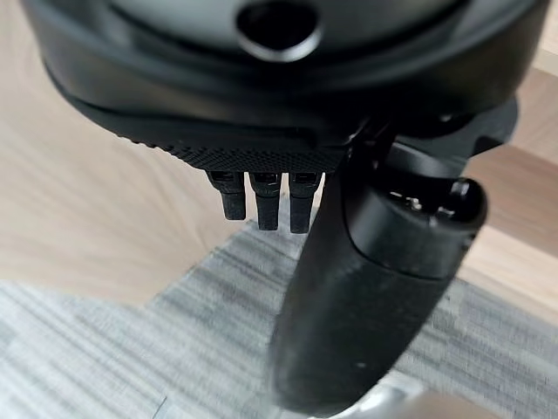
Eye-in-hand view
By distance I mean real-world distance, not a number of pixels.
The estimated distance from pixel (235, 64) to pixel (292, 303) is 6.3cm.
Relative to pixel (466, 127), pixel (292, 303) is further back by 2.7cm.
Looking at pixel (404, 317) and pixel (125, 340), what sits nearer the lens is pixel (404, 317).
Measured from the camera, pixel (235, 64) is 4.3cm away.
Pixel (144, 315) is at a depth of 50.9cm.
The range from the camera to pixel (110, 359) is 48.0cm.
Pixel (144, 315) lies at a distance from pixel (404, 317) of about 56.7cm.
